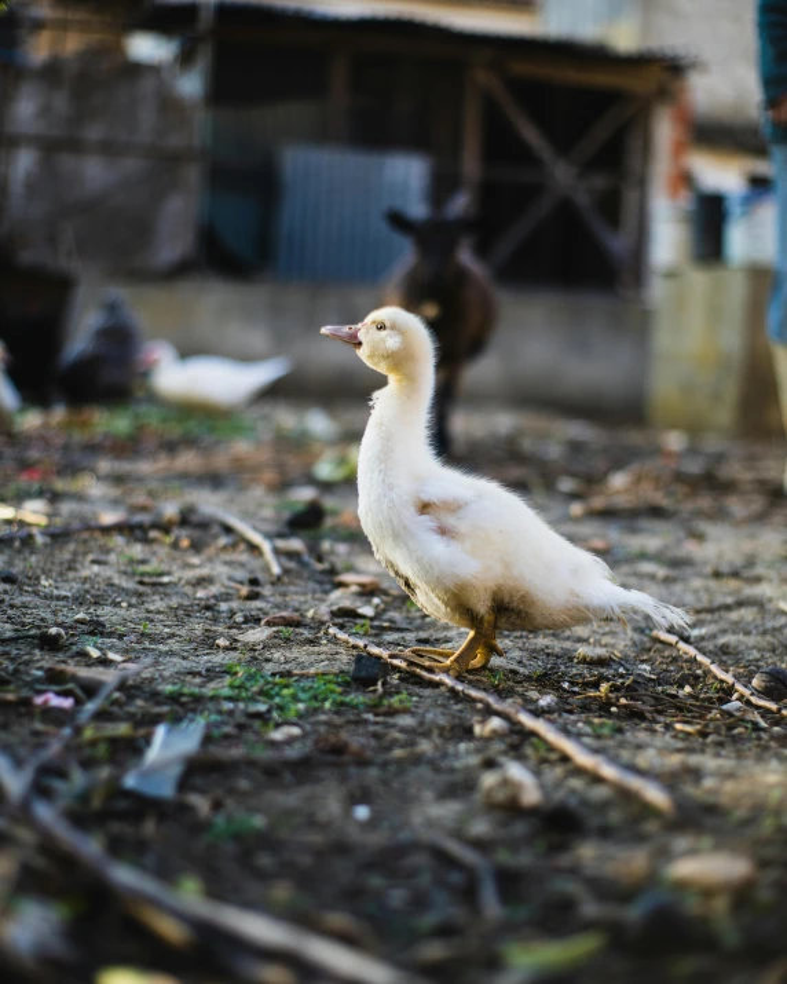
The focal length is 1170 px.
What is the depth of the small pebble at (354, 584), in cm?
432.8
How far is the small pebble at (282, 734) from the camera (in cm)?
262.5
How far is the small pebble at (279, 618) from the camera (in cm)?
367.8
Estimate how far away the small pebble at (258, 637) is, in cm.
346.8
